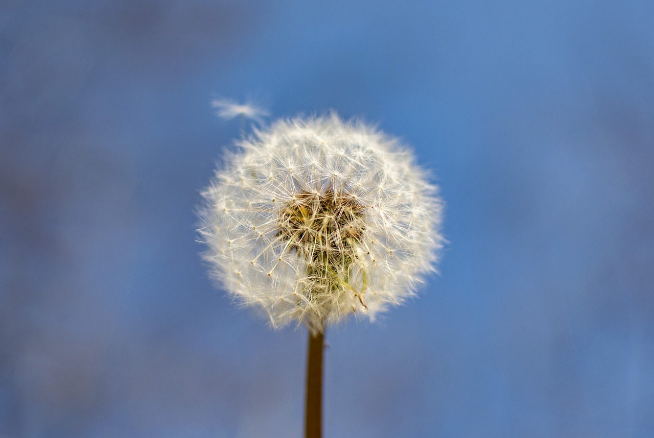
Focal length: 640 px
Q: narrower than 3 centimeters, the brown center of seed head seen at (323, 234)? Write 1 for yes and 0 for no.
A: 1
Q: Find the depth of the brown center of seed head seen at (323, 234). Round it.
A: approx. 11 centimeters
